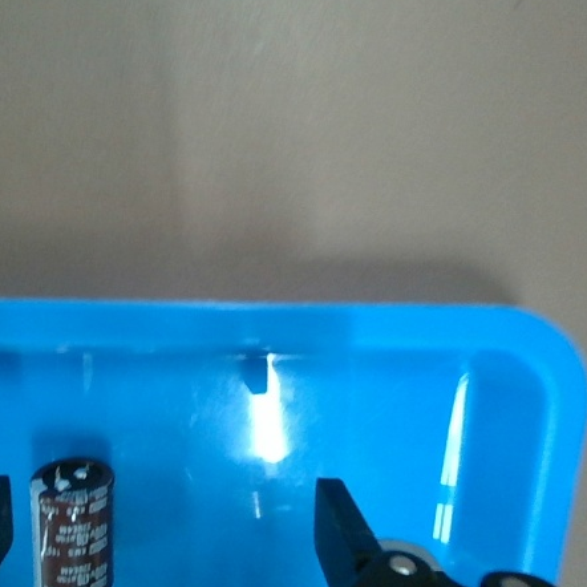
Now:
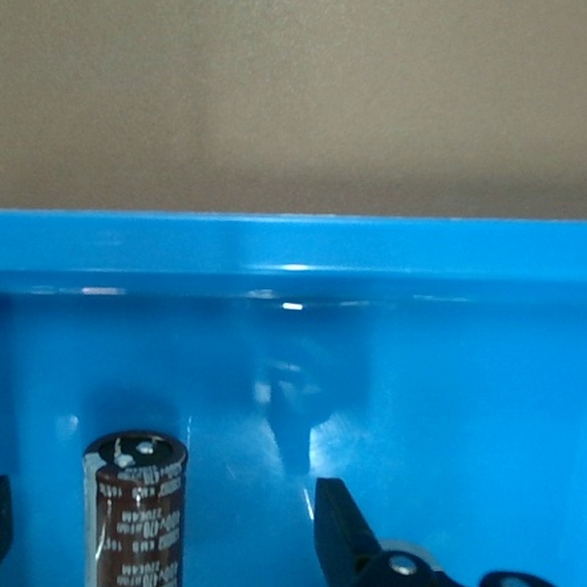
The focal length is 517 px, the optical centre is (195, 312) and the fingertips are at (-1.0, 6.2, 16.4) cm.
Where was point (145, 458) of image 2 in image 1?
[79, 483]
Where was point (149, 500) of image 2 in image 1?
[82, 516]
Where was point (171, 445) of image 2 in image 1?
[102, 471]
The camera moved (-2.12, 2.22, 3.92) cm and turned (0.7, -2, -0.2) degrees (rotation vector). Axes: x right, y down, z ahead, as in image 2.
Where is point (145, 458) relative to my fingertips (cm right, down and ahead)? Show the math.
In image 1: (79, 483)
Lens distortion: small
Without the rotation = (79, 483) rotated by (-0.7, 2, 0.2) degrees = (97, 488)
Parallax in x = 97 - 145 = -48 px
Pixels from centre = 97 - 195 = -98 px
Depth = (focal length * move right - pixels from centre * move ahead) / parallax = (517 * (-2.12) - (-98) * 3.92) / (-48) = (-1096.04 - (-384.16)) / (-48) = -711.88 / (-48) = 14.8 cm
Right of the camera = (x - centre x) * depth / focal length = (145 - 195) * 14.8 / 517 = -1.4 cm
Down from the camera = (y - centre y) * depth / focal length = (458 - 312) * 14.8 / 517 = 4.2 cm
Offset = (right, down, depth) - fingertips = (-1.4, 4.2, 14.8) - (-1.0, 6.2, 16.4) = (-0.4, -2.0, -1.6) cm
Between the fingers? no
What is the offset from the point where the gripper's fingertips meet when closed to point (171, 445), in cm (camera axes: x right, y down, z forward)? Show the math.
In image 1: (102, 471)
Lens distortion: small
Without the rotation = (102, 471) rotated by (-0.7, 2, 0.2) degrees = (120, 477)
Parallax in x = 120 - 171 = -51 px
Pixels from centre = 120 - 195 = -75 px
Depth = (focal length * move right - pixels from centre * move ahead) / parallax = (517 * (-2.12) - (-75) * 3.92) / (-51) = (-1096.04 - (-294)) / (-51) = -802.04 / (-51) = 15.7 cm
Right of the camera = (x - centre x) * depth / focal length = (171 - 195) * 15.7 / 517 = -0.7 cm
Down from the camera = (y - centre y) * depth / focal length = (445 - 312) * 15.7 / 517 = 4.0 cm
Offset = (right, down, depth) - fingertips = (-0.7, 4.0, 15.7) - (-1.0, 6.2, 16.4) = (0.3, -2.2, -0.7) cm
Between the fingers? no
